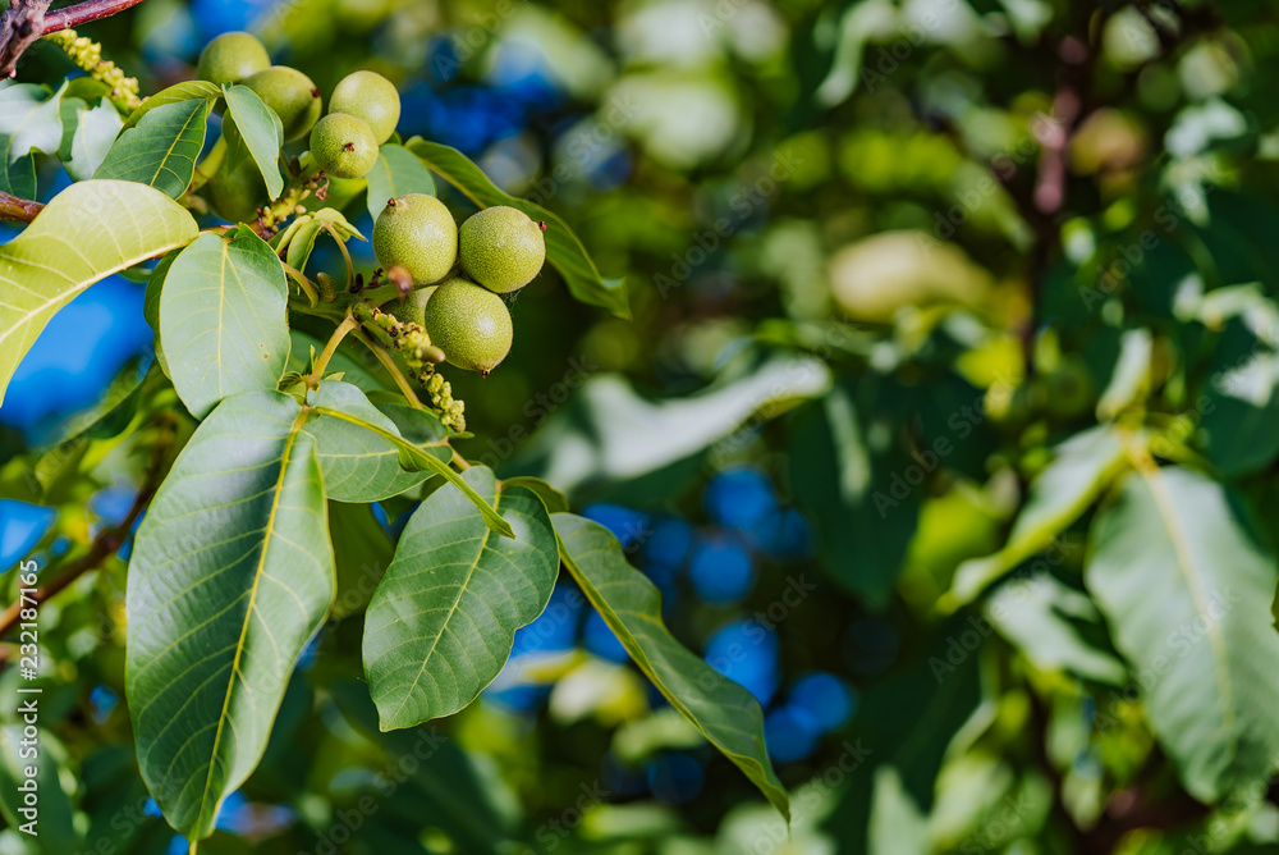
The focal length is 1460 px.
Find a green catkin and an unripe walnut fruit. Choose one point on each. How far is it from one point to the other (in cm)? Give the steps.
Green catkin: pixel (99, 67), depth ≈ 66.9 cm
Unripe walnut fruit: pixel (468, 324), depth ≈ 61.6 cm
Offset in the image plane ≈ 21.4 cm
Depth offset = 66.9 − 61.6 = 5.3 cm
Straight-line distance = √(offset in the image plane² + depth offset²) = √(21.4² + 5.3²) = 22.0 cm
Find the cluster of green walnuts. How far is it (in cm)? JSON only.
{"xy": [402, 229], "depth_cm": 61.0}
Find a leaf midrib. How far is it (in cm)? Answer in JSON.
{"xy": [251, 607], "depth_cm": 52.0}
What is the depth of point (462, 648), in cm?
56.6
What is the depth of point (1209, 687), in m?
0.914
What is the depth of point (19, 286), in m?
0.542
